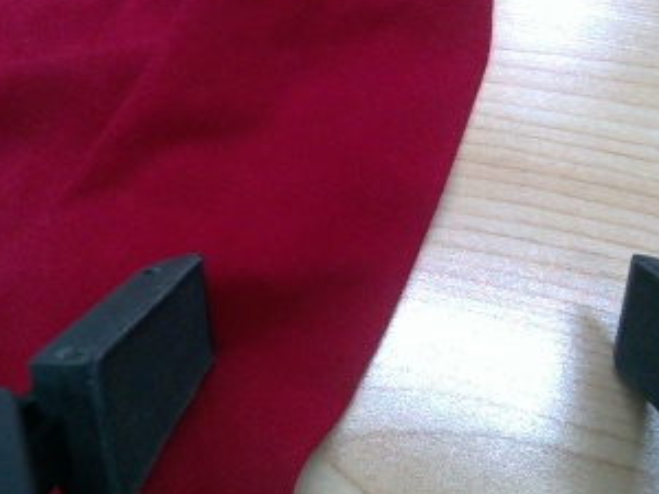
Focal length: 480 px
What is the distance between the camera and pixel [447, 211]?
~12.0 cm
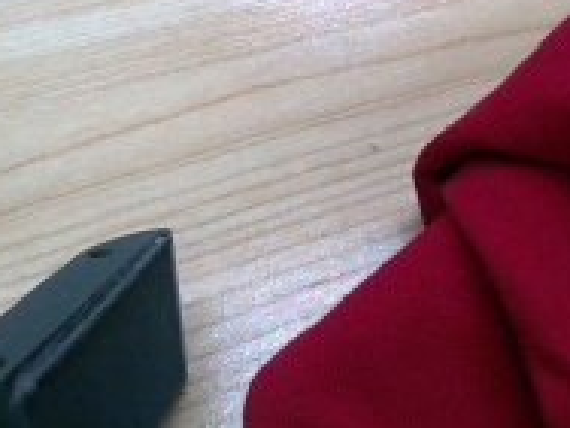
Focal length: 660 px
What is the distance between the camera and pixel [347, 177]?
~12.0 cm
